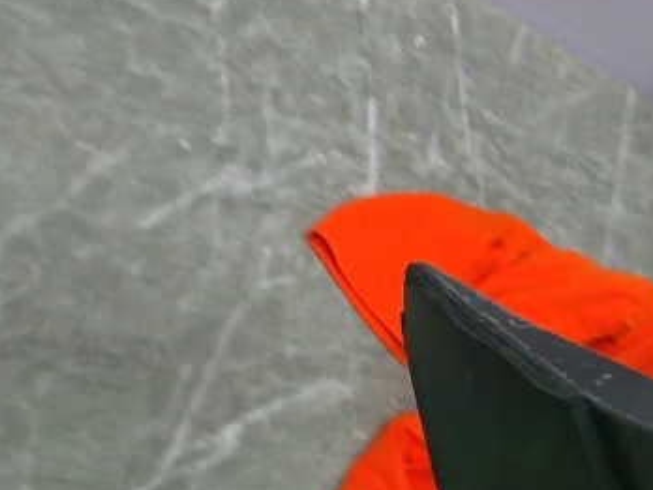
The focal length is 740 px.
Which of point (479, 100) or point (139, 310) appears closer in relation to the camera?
point (139, 310)

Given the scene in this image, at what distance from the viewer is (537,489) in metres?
0.094

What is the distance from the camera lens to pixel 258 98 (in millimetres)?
506

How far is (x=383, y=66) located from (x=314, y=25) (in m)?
0.067

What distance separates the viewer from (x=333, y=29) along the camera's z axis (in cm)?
56.9

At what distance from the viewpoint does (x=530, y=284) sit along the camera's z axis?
0.521 metres

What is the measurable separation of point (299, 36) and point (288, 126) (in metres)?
0.081

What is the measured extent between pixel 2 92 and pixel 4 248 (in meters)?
0.094

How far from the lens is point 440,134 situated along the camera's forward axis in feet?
1.974

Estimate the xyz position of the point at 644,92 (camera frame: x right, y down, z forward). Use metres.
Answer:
(0.325, -0.159, 0.799)

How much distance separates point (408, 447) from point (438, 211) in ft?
0.543

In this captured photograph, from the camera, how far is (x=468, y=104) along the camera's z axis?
2.075ft

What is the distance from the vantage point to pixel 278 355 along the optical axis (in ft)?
1.496

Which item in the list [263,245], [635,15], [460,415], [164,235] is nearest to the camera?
[460,415]

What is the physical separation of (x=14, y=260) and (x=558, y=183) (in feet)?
1.547

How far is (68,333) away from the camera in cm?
38.4

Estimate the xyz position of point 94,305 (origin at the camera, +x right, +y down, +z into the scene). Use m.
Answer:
(-0.128, 0.033, 0.397)

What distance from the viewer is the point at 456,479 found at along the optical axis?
123 millimetres

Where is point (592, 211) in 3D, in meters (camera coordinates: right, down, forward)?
(0.230, -0.031, 0.683)

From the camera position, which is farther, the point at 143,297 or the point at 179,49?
the point at 179,49

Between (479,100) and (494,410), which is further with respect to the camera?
(479,100)

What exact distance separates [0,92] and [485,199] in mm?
378

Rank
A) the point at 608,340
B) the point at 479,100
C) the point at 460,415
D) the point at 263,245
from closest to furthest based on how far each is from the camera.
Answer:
1. the point at 460,415
2. the point at 263,245
3. the point at 608,340
4. the point at 479,100
